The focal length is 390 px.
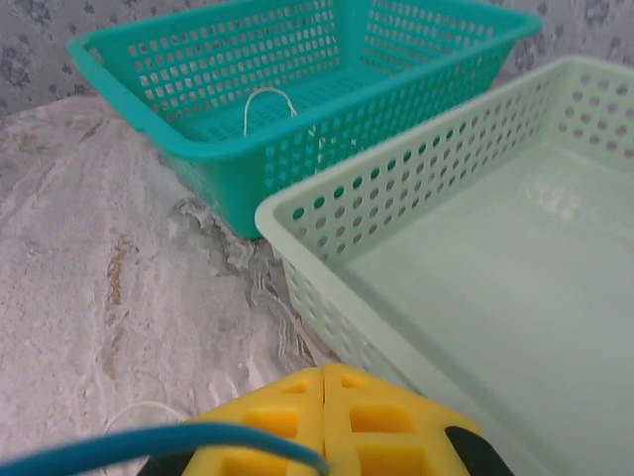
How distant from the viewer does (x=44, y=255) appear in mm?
294

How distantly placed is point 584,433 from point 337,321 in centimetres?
13.7

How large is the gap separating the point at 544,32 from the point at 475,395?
456 millimetres

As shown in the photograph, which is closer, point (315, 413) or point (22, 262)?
point (315, 413)

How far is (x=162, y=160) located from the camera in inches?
15.08

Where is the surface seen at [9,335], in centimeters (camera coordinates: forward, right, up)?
(24.4, -19.7, -6.2)

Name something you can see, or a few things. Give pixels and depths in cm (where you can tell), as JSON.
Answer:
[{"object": "whitish cable", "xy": [265, 89]}, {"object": "blue cable", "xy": [149, 442]}, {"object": "thin whitish strand", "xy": [147, 403]}, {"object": "teal basket", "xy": [198, 149], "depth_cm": 19.8}, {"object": "pale green basket", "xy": [466, 258], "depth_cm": 27.7}]

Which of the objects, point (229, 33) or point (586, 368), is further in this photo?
point (229, 33)

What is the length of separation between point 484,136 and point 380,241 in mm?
121

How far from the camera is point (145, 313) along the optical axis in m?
0.254

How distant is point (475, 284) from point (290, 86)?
13.34 inches

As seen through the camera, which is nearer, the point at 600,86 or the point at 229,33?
the point at 600,86

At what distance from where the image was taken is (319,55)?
0.485m

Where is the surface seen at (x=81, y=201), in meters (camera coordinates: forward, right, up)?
(0.340, -0.210, 0.032)

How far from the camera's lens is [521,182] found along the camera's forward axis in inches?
13.24

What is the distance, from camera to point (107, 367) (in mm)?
227

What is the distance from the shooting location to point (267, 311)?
0.828 feet

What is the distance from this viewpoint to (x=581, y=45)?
43.9cm
